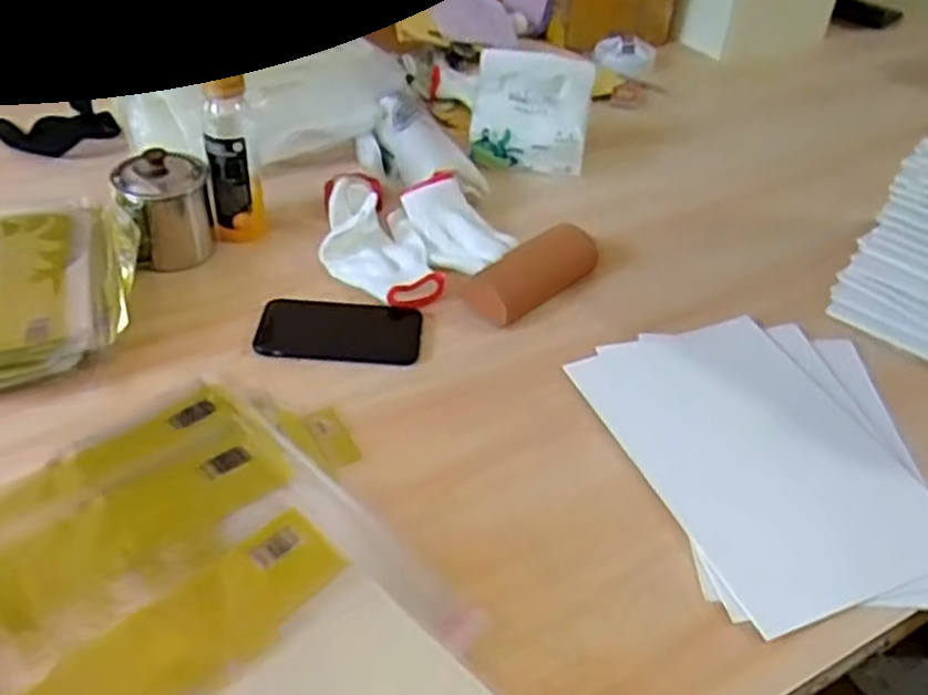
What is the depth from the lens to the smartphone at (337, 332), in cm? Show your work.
Opposite edges: (257, 326), (421, 338)
Physical size parallel to the image plane ≈ 15.5 cm
Size in pixels = √((421 - 257)² + (338 - 326)²) = 164 px
Focal length ≈ 820 px
Depth = focal length · physical size / size in pixels = 820 · 15.5 / 164 = 77.5 cm
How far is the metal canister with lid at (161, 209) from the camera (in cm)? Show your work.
Opposite edges: (161, 148), (161, 272)
Physical size parallel to the image plane ≈ 12.6 cm
Size in pixels = 272 - 148 = 124 px
Depth = focal length · physical size / size in pixels = 820 · 12.6 / 124 = 83.3 cm
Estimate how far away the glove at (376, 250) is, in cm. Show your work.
Opposite edges: (331, 179), (421, 306)
Physical size parallel to the image plane ≈ 16.3 cm
Size in pixels = √((421 - 331)² + (306 - 179)²) = 156 px
Depth = focal length · physical size / size in pixels = 820 · 16.3 / 156 = 85.7 cm
